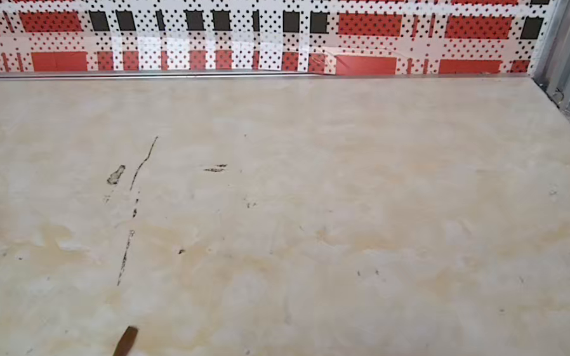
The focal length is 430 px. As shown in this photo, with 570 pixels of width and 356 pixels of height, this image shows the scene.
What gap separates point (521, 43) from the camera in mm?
434

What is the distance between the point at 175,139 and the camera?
14.03 inches

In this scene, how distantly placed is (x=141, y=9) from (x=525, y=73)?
0.414 m

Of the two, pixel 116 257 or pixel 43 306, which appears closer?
pixel 43 306

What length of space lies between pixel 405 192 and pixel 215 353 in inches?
6.42

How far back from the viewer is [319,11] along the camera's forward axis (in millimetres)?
440

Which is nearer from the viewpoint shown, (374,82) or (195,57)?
(374,82)

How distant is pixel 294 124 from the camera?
36.9 centimetres

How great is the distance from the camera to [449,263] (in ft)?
0.837

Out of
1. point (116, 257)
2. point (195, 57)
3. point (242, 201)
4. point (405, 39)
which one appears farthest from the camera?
point (195, 57)

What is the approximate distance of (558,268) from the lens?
25.2 centimetres

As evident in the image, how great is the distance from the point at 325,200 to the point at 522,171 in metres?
0.149

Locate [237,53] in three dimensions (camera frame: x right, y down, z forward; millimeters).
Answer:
(-53, -130, 473)

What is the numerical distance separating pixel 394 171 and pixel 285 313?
13.8cm

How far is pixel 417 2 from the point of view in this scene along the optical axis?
423 mm

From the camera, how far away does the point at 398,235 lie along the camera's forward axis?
0.272 metres

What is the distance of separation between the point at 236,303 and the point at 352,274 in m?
0.068

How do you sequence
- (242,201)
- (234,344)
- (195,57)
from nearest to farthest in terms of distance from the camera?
(234,344), (242,201), (195,57)

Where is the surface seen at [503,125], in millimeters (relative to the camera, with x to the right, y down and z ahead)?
(182, -41, 359)

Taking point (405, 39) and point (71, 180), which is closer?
point (71, 180)

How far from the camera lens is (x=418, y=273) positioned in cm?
25.0

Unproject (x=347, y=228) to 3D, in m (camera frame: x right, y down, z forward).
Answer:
(0.040, 0.030, 0.277)

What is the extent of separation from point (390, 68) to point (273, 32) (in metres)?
0.131
